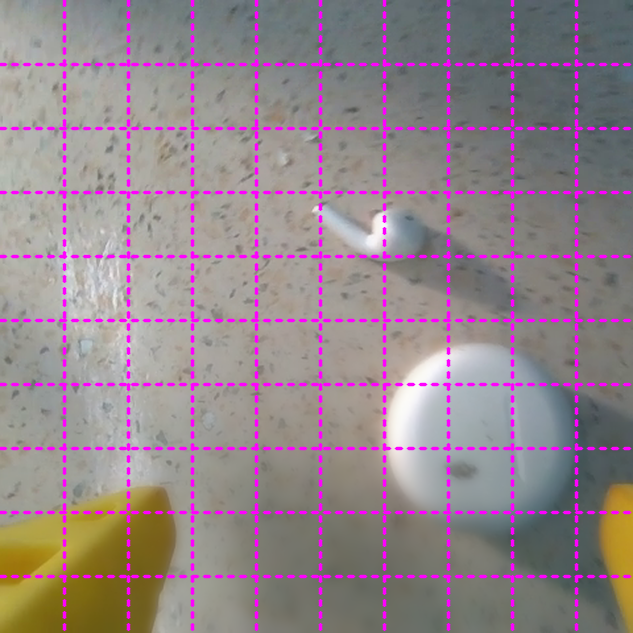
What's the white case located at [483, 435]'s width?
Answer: about 4.9 centimeters
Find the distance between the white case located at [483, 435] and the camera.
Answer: about 12.8 centimeters
